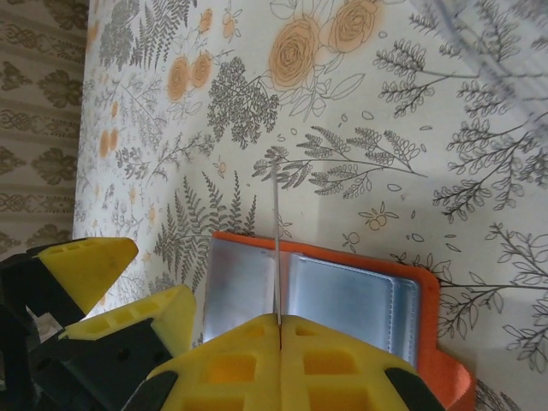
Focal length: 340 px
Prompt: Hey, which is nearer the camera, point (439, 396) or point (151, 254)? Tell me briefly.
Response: In the depth comparison of point (439, 396) and point (151, 254), the closer one is point (439, 396).

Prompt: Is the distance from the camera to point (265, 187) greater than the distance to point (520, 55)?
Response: yes

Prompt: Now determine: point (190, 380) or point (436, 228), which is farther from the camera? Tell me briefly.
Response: Of point (190, 380) and point (436, 228), the one with the larger depth is point (436, 228).

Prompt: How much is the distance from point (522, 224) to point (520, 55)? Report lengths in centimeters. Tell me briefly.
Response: Point (520, 55) lies at a distance from point (522, 224) of about 5.8 centimeters.

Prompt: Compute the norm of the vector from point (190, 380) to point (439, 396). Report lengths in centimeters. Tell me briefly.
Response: The estimated distance from point (439, 396) to point (190, 380) is 10.8 centimeters.

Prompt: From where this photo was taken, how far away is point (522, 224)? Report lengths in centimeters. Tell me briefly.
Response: Point (522, 224) sits 11.1 centimeters from the camera.

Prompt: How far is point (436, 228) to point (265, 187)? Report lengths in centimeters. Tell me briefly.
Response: As the crow flies, point (436, 228) to point (265, 187) is 10.5 centimeters.

